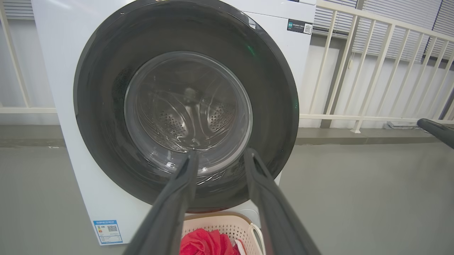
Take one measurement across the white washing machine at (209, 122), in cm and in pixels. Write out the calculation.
Physical span ≈ 55.0 cm
Edges: (60, 122), (298, 122)
Span in the image = 298 - 60 = 238 px
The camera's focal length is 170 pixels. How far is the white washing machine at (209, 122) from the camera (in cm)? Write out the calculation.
Distance = focal length × physical span / span in the image = 170 × 55.0 / 238 = 39.3 cm
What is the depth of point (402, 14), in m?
1.410
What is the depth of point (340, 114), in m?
1.785
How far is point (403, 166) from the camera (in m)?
1.269
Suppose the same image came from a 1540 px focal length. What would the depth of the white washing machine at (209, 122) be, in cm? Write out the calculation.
Distance = focal length × physical span / span in the image = 1540 × 55.0 / 238 = 355.9 cm
